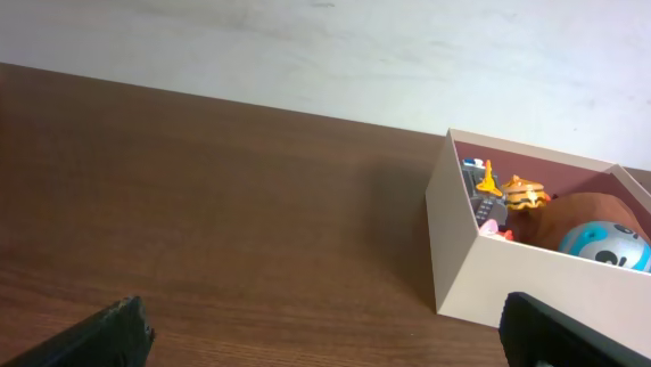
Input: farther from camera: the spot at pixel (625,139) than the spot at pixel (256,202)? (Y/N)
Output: Y.
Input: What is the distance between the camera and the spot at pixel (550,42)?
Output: 21.3 inches.
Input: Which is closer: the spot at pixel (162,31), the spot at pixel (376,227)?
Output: The spot at pixel (376,227).
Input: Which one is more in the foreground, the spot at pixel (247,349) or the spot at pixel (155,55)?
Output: The spot at pixel (247,349).
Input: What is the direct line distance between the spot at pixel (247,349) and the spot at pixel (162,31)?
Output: 19.8 inches.
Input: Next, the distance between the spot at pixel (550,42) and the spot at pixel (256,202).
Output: 19.3 inches.
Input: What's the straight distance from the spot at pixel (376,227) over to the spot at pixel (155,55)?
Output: 17.7 inches.
